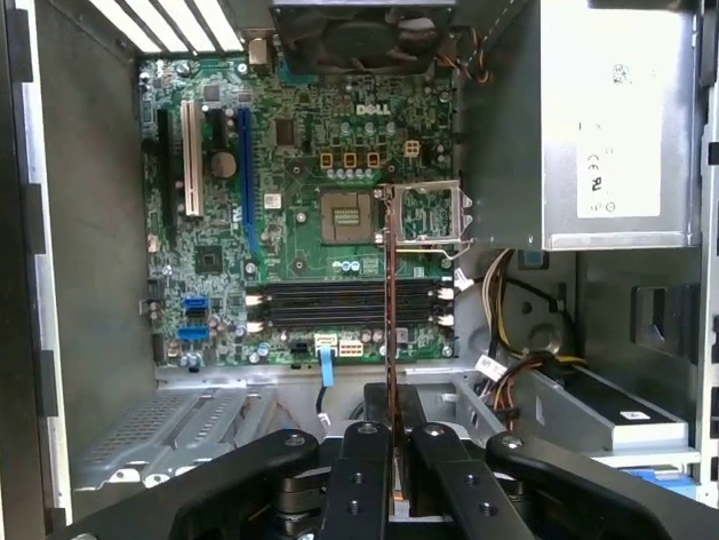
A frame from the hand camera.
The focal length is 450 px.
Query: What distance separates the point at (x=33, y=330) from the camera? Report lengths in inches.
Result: About 8.2 inches.
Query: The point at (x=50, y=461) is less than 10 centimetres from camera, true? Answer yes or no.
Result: No
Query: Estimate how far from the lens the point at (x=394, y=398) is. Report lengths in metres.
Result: Somewhere near 0.155 metres.
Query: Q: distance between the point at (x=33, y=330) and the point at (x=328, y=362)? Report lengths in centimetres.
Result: Close to 19.8 centimetres.
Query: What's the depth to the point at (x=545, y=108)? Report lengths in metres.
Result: Estimated at 0.222 metres.
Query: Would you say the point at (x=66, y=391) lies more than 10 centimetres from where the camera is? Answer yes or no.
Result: Yes
